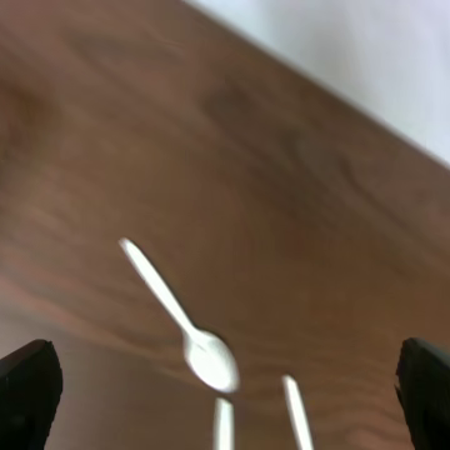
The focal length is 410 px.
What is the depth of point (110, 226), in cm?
37.2
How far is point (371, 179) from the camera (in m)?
0.472
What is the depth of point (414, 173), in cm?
49.4
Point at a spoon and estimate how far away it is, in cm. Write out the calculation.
Location: (209, 358)
Endpoints: (136, 270), (236, 389)
Size in pixels = √((236 - 136)² + (389 - 270)²) = 155 px
Real size ≈ 14.9 cm
Distance = focal length · real size / size in pixels = 410 · 14.9 / 155 = 39.4 cm
